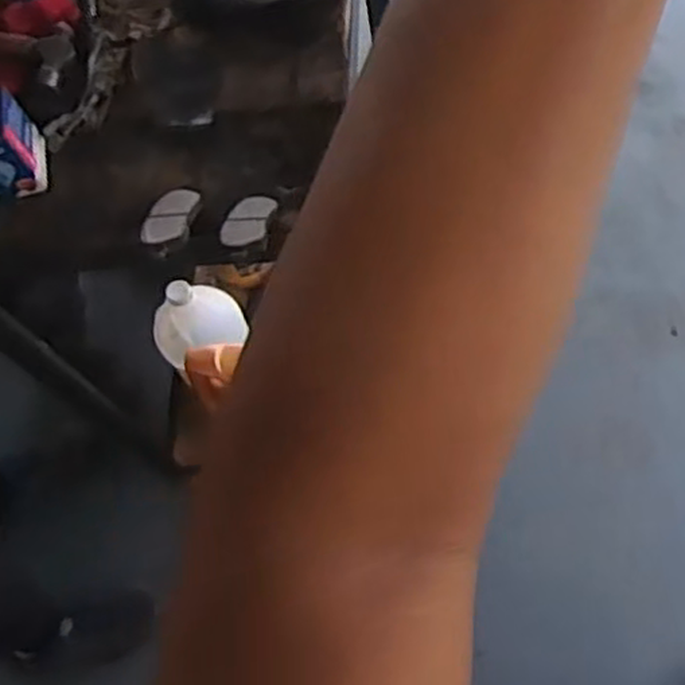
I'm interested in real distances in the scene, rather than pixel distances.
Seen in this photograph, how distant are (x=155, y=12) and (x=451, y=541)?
2.927ft

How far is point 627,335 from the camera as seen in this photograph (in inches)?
58.85

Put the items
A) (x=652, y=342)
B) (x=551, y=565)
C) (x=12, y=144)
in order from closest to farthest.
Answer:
(x=12, y=144) → (x=551, y=565) → (x=652, y=342)

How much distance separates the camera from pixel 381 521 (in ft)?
0.682

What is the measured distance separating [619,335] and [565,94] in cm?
141.0

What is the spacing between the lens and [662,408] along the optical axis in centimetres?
142.8

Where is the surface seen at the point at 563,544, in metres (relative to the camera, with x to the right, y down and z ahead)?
(0.391, 0.358, 1.361)

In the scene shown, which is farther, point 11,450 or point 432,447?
point 11,450

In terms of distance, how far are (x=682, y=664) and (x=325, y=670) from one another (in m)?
1.261

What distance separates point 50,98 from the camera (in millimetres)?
882

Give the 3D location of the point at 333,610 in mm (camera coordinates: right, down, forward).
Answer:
(-1, 66, 198)

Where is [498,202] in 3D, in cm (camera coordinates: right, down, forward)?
(3.8, -3.4, 18.4)

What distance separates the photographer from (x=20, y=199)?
859 mm

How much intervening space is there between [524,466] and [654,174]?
2.360 feet

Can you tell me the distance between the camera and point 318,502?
0.669 feet

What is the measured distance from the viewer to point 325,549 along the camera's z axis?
20.2cm

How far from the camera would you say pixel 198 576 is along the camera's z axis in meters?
0.216

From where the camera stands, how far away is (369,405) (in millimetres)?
203

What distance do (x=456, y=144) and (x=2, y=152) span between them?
2.383ft

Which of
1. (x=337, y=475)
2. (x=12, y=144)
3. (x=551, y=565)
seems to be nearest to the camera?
(x=337, y=475)

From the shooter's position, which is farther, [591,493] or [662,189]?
[662,189]

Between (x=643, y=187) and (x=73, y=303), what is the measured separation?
3.854 feet

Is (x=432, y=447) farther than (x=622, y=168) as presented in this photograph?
No
